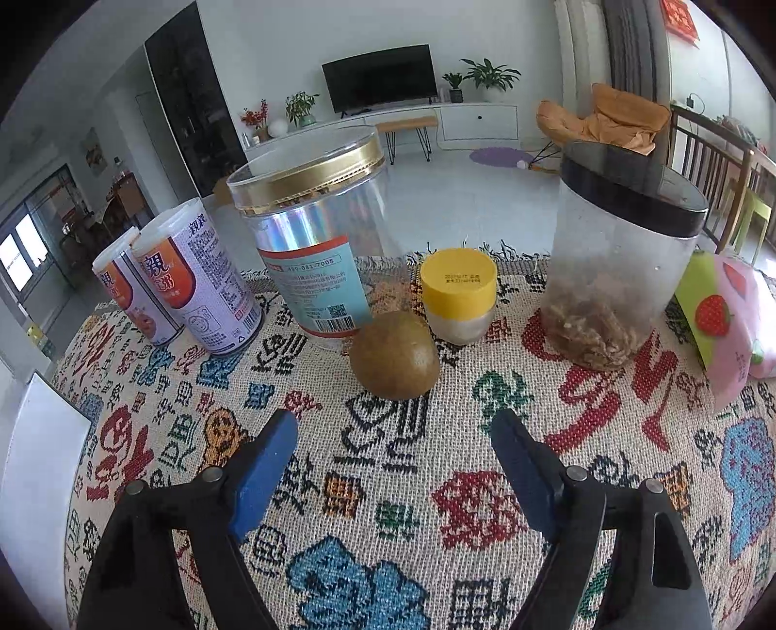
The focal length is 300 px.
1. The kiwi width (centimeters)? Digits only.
4.5
